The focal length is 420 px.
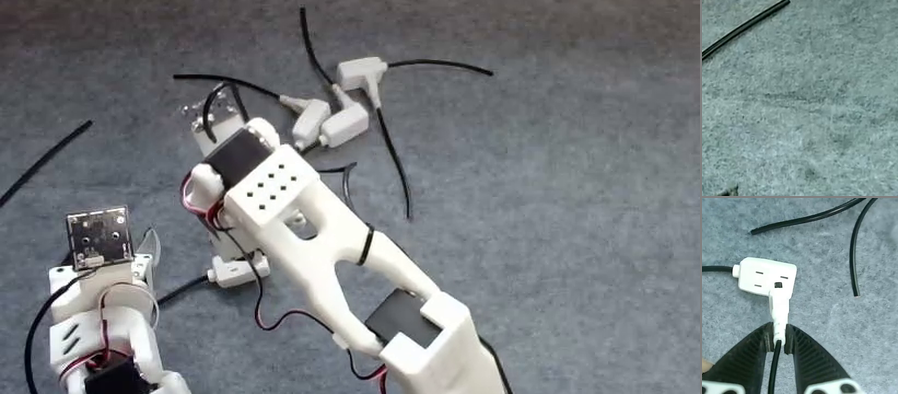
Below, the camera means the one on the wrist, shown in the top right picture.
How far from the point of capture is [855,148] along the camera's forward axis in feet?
0.653

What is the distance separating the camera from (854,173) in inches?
7.52

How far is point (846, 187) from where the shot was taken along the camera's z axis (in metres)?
0.188

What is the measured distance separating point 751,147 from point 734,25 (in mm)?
92

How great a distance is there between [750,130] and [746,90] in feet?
0.088

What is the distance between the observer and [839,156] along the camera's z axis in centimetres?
19.8

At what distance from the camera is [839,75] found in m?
0.228

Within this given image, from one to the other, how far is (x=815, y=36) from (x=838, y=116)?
5.8cm

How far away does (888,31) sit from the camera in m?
0.242

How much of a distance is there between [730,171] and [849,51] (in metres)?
0.092

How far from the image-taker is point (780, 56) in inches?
9.55

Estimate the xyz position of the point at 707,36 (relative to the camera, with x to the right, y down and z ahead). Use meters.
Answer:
(-0.058, -0.039, 0.265)

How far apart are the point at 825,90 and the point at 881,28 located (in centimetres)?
5.0

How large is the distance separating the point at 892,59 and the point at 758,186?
0.096 m

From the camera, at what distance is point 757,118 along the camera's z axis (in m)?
0.218

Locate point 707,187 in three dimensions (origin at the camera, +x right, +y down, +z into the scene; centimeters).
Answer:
(-4.4, 4.3, 19.8)

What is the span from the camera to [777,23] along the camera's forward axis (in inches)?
10.22

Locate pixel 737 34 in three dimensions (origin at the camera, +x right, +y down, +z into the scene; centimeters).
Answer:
(-3.8, -3.9, 25.8)
